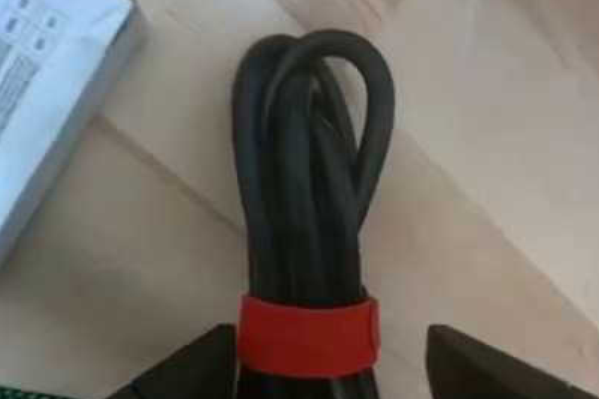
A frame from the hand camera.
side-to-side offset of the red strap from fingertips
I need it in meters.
left: 0.006 metres
